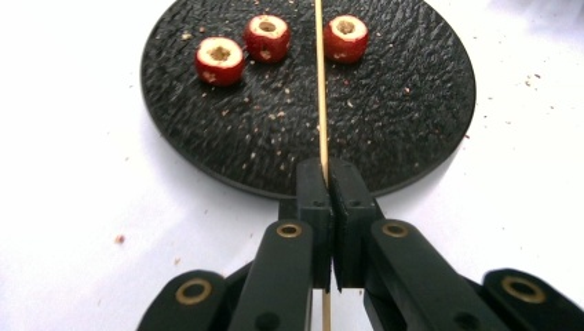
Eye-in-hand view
Distance (pixel (x=251, y=130), the round black plate at (x=405, y=116)): 9.4cm
pixel (x=157, y=109) depth value: 16.4cm
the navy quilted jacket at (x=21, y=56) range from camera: No navy quilted jacket visible
depth of pixel (x=269, y=108): 18.4cm
